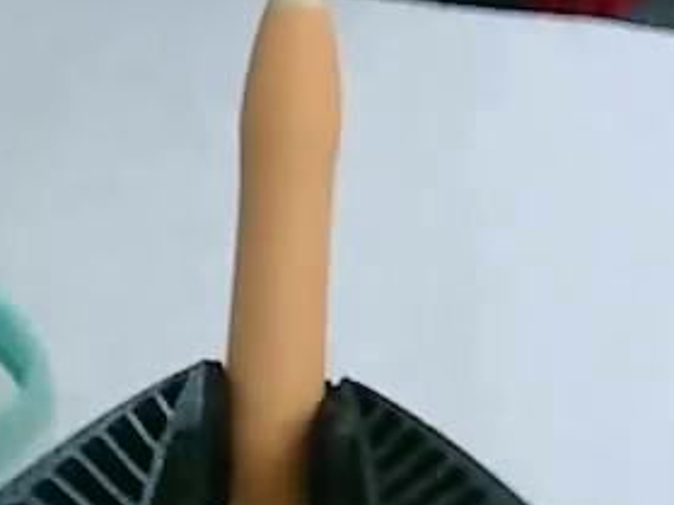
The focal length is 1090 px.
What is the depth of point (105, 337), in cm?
40.9
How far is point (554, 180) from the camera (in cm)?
46.8
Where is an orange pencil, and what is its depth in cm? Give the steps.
Location: (291, 117)
Opposite edges: (231, 379), (323, 384)
Apparent size = sqrt((323 - 231)^2 + (384 - 379)^2) = 92 px
Physical size: about 1.2 cm
Depth = focal length * physical size / apparent size = 1090 * 1.2 / 92 = 14.2 cm
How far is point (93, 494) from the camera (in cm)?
11.2
